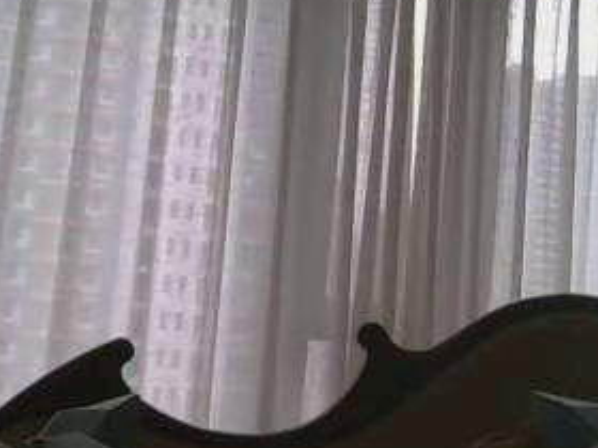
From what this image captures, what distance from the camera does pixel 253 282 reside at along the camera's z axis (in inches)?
96.69

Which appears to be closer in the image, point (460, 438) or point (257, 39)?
point (460, 438)

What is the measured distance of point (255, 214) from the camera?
8.106 ft

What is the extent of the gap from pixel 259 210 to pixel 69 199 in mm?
542

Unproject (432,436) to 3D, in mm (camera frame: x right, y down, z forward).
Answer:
(292, 464, 1846)

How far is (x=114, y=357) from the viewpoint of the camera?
5.866ft

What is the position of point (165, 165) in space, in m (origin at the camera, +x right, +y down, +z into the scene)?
(-0.385, -0.172, 2.426)

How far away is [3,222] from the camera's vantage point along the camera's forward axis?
7.629 ft

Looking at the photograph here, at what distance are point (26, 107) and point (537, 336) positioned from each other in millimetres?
1500

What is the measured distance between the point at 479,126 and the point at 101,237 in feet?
3.958

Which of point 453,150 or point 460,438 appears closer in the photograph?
point 460,438

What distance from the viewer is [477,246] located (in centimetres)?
261.2

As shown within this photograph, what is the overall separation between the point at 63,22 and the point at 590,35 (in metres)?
1.666

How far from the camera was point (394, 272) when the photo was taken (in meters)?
2.549

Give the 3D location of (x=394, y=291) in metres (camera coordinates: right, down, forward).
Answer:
(0.286, 0.201, 2.545)

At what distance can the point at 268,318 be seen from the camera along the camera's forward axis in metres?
2.458

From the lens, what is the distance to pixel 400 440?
184.4 cm

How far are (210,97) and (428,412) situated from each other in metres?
1.131

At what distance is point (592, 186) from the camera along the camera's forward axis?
8.879 feet

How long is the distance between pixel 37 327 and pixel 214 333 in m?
0.492
